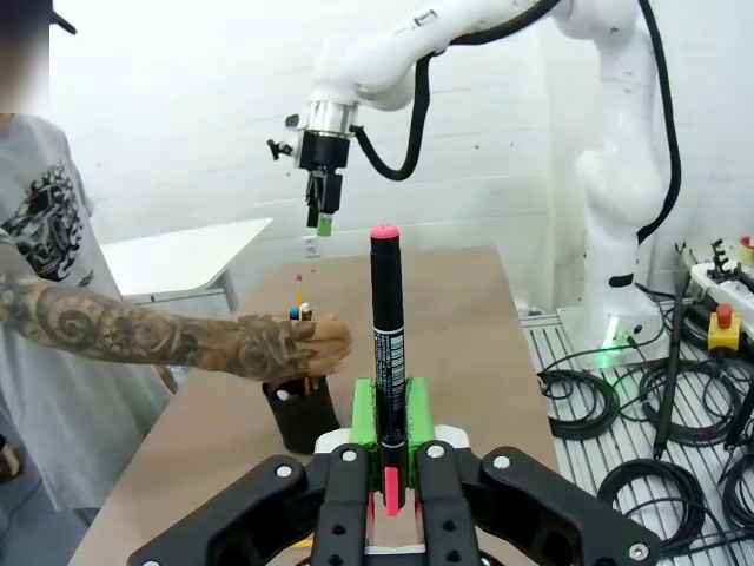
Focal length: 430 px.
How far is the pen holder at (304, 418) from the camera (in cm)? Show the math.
Physical span ≈ 7.2 cm
Edges: (277, 422), (332, 405)
Span in pixels = √((332 − 277)² + (422 − 405)²) = 58 px
Depth = focal length × physical span ÷ span in pixels = 430 × 7.2 ÷ 58 = 53.4 cm
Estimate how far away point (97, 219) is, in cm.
218.9
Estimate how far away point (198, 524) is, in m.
0.077
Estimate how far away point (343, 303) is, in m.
0.881
